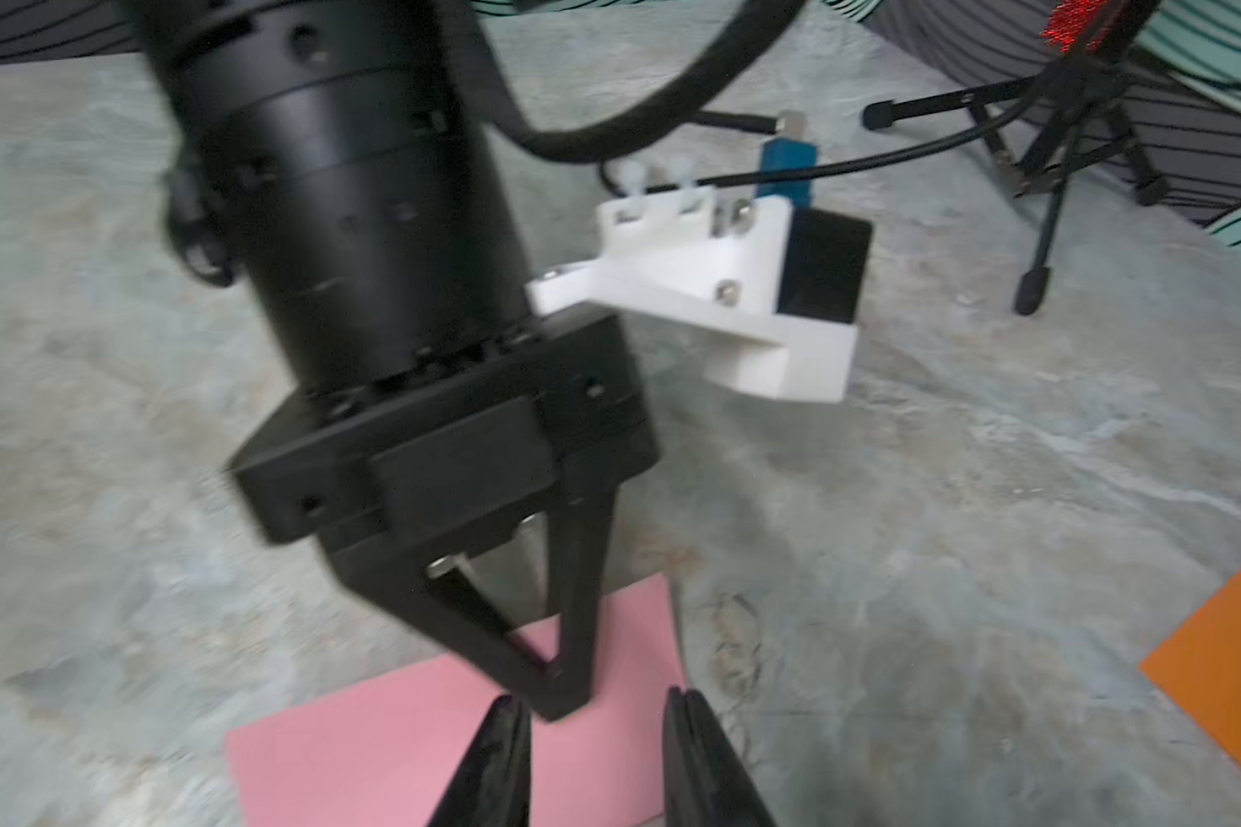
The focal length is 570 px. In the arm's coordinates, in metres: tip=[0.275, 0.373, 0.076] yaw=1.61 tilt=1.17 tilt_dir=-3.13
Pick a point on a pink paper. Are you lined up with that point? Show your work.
Pink paper: pixel (376, 776)
Spot straight below the gripper: (570, 819)
Offset right in the picture ≈ -0.052 m
Offset up in the picture ≈ 0.008 m
Picture right, in the arm's axes = (cos(yaw), sin(yaw)) = (cos(1.61), sin(1.61)) = (-0.039, 0.999)
Picture up, in the arm's axes = (-sin(yaw), cos(yaw)) = (-0.999, -0.039)
Move = offset right × picture right + offset up × picture up = -0.052 × (-0.039, 0.999) + 0.008 × (-0.999, -0.039) = (-0.006, -0.052) m
Goal = tip + move = (0.275, 0.373) + (-0.006, -0.052) = (0.269, 0.321) m
Length of the move = √((-0.006)² + (-0.052)²) = 0.052 m
Lined up (within 0.02 m)? 0.052 ≥ 0.02, so no
